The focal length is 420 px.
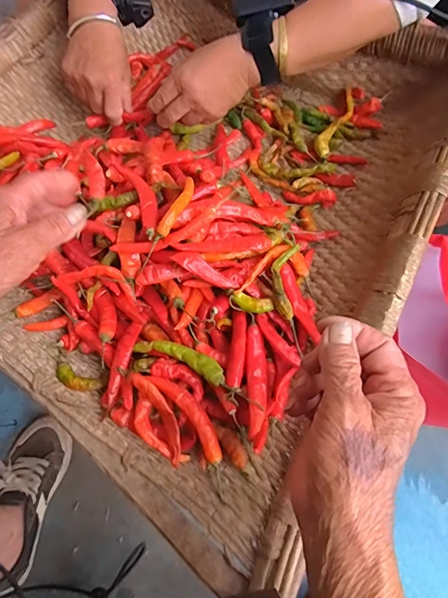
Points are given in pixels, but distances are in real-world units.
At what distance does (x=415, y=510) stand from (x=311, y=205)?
1.734ft

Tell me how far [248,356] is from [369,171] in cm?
29.6

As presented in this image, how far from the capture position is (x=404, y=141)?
514 millimetres

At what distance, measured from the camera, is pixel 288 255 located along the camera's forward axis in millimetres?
415

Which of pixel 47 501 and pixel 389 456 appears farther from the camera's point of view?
pixel 47 501

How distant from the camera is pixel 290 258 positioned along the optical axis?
436 mm

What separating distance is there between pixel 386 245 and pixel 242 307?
15.6 centimetres

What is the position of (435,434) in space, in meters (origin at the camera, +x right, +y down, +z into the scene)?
(0.385, 0.246, 0.763)

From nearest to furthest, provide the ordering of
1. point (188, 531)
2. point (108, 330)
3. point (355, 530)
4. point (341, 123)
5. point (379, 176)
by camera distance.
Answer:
point (355, 530)
point (188, 531)
point (108, 330)
point (379, 176)
point (341, 123)

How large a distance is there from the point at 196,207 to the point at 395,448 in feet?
0.936

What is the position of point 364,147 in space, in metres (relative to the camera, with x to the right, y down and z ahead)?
(0.188, -0.202, 0.561)

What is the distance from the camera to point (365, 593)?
0.191 meters

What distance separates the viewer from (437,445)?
754 millimetres

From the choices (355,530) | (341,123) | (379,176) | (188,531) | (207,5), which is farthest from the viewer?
(207,5)

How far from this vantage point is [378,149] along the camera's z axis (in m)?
0.540

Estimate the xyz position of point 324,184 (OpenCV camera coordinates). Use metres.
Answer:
(0.128, -0.145, 0.530)

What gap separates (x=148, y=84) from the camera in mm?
590

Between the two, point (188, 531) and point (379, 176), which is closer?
point (188, 531)

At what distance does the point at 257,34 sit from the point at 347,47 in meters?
0.114

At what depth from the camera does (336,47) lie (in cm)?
49.3

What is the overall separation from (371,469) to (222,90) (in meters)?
0.447

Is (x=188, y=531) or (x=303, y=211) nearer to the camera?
(x=188, y=531)

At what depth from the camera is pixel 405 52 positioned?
1.724 feet
